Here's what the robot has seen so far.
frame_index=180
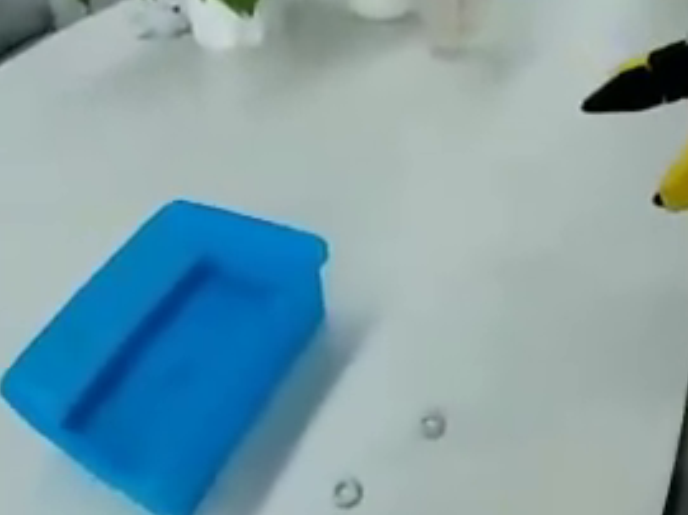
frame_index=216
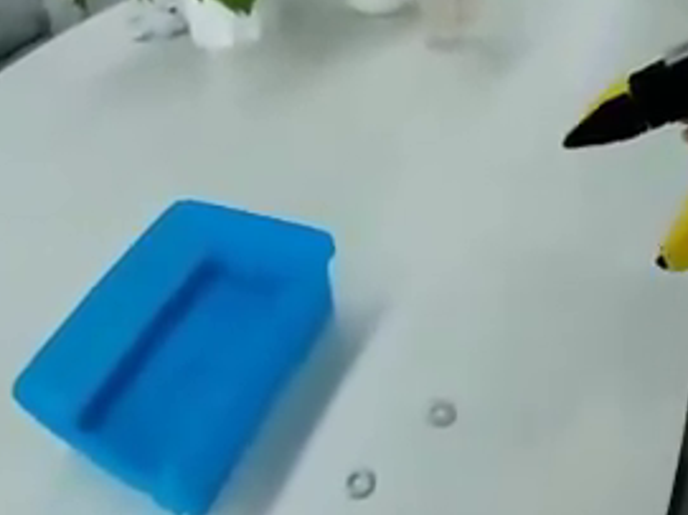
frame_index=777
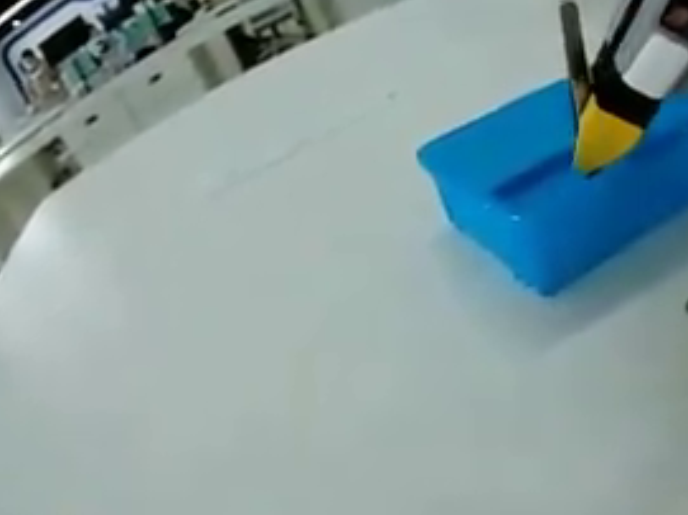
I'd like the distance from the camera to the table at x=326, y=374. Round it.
29 centimeters
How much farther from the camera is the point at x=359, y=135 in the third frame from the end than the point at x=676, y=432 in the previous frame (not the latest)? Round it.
24 centimeters
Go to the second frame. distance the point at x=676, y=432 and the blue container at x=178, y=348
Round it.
30 centimeters
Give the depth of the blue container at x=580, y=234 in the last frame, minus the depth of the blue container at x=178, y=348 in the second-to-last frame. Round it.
-8 centimeters
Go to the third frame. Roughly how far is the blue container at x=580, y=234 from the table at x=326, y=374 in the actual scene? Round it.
15 centimeters
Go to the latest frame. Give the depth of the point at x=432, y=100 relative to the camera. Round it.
53 centimeters
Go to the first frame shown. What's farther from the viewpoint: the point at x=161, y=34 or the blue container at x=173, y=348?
the point at x=161, y=34
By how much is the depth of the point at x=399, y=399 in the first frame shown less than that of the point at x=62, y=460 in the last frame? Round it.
5 centimeters
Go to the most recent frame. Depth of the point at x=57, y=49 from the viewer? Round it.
420 centimeters
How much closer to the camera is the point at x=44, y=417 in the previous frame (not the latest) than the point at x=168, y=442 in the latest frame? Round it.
6 centimeters
